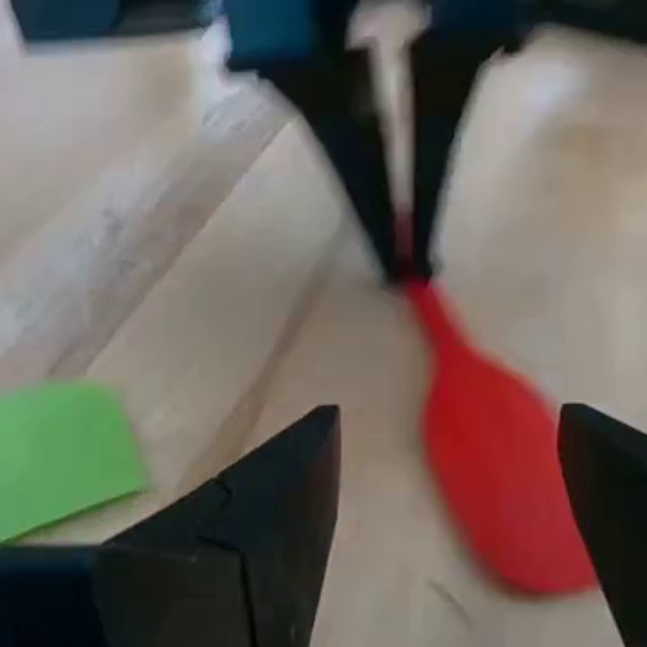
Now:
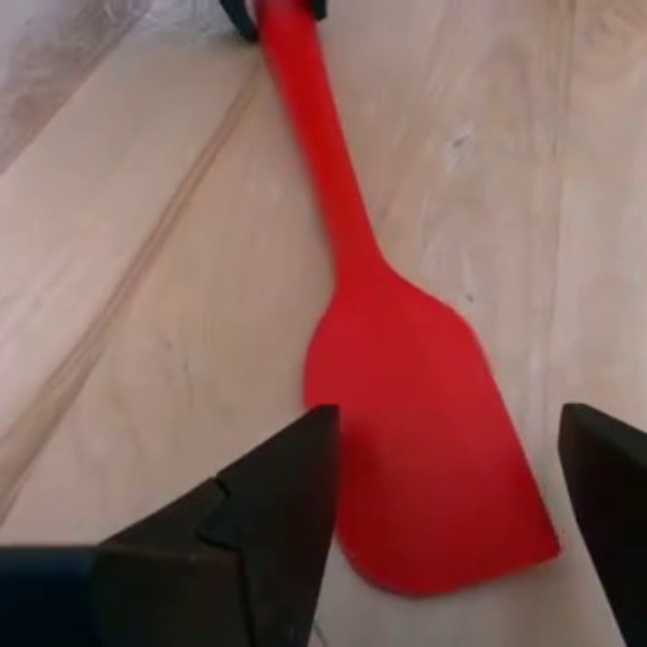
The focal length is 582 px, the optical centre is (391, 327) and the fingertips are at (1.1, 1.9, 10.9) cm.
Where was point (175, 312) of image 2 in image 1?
[315, 379]
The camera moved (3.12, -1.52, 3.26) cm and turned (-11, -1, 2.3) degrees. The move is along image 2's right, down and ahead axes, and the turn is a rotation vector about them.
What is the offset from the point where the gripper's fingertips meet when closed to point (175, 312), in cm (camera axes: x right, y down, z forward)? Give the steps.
Same point in image 1: (315, 379)
Lens distortion: small
Without the rotation = (315, 379) rotated by (11, 1, -2.3) degrees = (325, 270)
Parallax in x = 325 - 175 = 150 px
Pixels from centre = 325 - 391 = -66 px
Depth = (focal length * move right - pixels from centre * move ahead) / parallax = (582 * 3.12 - (-66) * 3.26) / 150 = (1815.84 - (-215.16)) / 150 = 2031 / 150 = 13.5 cm
Right of the camera = (x - centre x) * depth / focal length = (175 - 391) * 13.5 / 582 = -5.0 cm
Down from the camera = (y - centre y) * depth / focal length = (312 - 327) * 13.5 / 582 = -0.3 cm
Offset = (right, down, depth) - fingertips = (-5.0, -0.3, 13.5) - (1.1, 1.9, 10.9) = (-6.1, -2.2, 2.6) cm
If I closed now, would that point be between the fingertips? no
